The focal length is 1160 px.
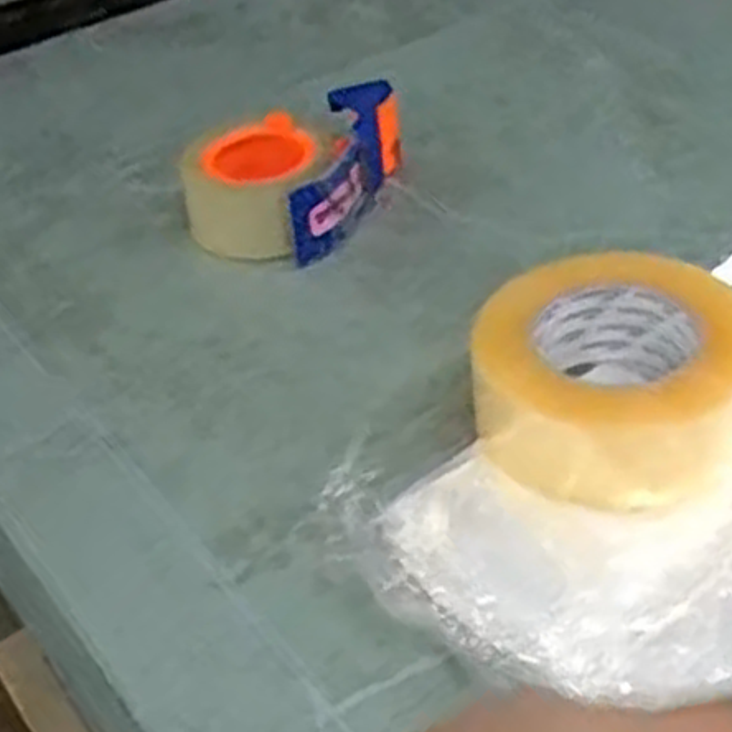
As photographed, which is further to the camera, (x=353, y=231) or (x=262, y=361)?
(x=353, y=231)

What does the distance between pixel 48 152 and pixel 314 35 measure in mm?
305

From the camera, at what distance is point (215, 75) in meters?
1.00

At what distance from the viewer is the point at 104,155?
919 mm

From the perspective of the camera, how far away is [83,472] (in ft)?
2.03

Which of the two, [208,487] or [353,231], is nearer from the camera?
[208,487]

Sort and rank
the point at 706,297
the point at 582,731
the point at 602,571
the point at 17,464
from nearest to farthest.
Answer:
the point at 582,731 < the point at 602,571 < the point at 706,297 < the point at 17,464

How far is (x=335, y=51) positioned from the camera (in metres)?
1.04

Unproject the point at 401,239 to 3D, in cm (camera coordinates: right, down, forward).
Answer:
(2.3, -8.4, 76.7)

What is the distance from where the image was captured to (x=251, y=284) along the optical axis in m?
0.75

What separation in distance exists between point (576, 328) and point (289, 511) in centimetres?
17.4

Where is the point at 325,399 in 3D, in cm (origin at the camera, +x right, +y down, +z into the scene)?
(-2.2, 1.8, 64.0)

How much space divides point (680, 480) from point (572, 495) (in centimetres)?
4.9

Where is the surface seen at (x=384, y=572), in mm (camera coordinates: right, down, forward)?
(8, 88, 498)

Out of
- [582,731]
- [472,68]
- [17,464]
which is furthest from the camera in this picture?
[472,68]

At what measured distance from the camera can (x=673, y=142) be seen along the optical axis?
2.714 ft

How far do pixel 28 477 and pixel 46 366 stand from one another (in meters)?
0.09

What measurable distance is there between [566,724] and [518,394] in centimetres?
33.5

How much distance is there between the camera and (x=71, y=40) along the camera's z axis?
1085 mm

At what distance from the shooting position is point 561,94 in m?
0.91

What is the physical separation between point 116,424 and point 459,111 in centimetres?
42.0

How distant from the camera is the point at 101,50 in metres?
1.02

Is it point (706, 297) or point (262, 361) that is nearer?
point (706, 297)
